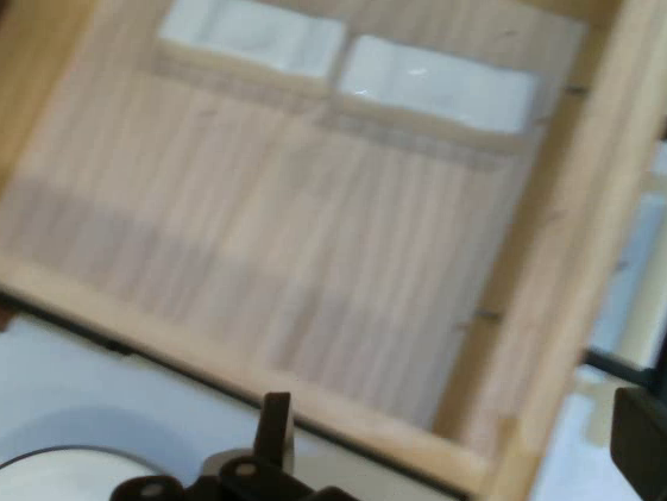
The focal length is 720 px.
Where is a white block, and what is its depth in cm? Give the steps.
Position in the image: (255, 41)
Opposite edges: (164, 20), (337, 59)
Size in pixels = √((337 - 164)² + (59 - 20)²) = 177 px
Physical size ≈ 10.8 cm
Depth = focal length × physical size / size in pixels = 720 × 10.8 / 177 = 43.9 cm
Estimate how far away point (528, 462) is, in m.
0.291
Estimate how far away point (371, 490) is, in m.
0.396
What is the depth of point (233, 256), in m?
0.422
